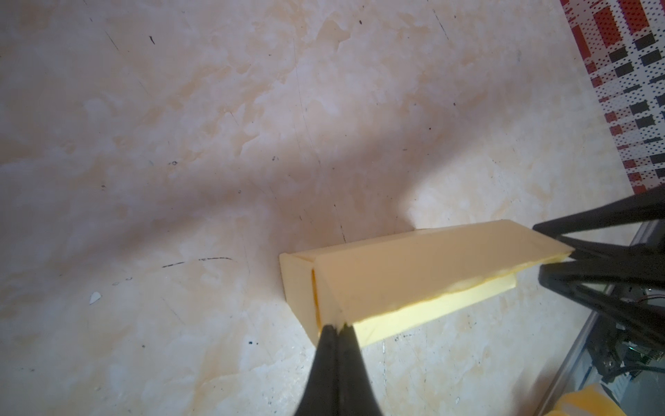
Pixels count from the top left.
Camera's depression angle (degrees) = 69
